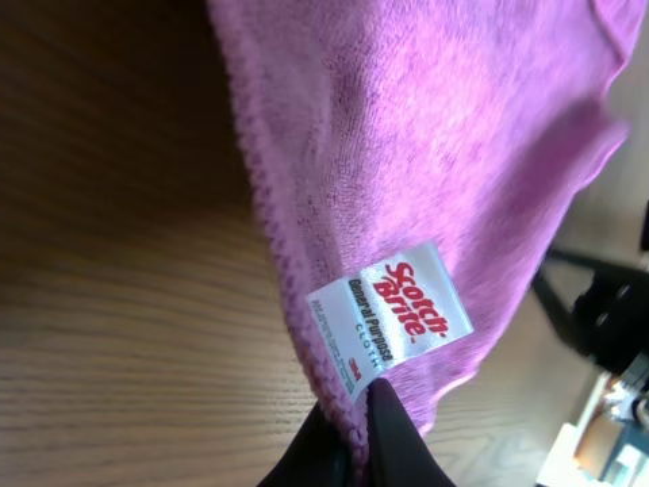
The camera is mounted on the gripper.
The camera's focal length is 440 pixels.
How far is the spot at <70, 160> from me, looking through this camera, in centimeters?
9.0 centimeters.
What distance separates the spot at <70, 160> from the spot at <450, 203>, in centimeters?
13.8 centimeters.
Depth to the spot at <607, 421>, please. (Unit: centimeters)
109.8 centimeters.
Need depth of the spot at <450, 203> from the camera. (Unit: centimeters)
18.2 centimeters.
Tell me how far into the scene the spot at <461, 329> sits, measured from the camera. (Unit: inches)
4.6 inches.
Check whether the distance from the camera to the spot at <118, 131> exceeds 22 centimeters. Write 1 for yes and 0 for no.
0
